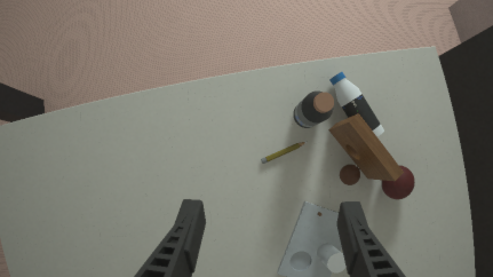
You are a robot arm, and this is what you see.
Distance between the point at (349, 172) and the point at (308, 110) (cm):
15 centimetres
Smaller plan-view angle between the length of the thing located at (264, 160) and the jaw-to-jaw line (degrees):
25°
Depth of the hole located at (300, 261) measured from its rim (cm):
1 centimetre
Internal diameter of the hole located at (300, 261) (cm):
4 centimetres
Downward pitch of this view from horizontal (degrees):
85°
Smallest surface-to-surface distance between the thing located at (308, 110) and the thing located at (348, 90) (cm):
4 centimetres
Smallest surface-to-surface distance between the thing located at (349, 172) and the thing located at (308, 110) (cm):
9 centimetres
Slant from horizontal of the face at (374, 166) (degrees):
90°
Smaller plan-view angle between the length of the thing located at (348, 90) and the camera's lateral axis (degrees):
58°
